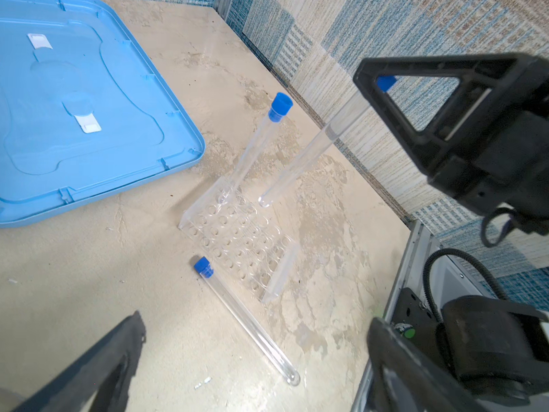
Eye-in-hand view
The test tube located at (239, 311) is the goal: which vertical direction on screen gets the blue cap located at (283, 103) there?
Down

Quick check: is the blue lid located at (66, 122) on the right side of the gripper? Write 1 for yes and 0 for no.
0

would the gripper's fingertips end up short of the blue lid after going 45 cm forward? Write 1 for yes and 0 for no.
0

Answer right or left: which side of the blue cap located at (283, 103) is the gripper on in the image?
Left

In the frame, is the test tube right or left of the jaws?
Left

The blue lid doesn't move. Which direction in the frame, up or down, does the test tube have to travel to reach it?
Up

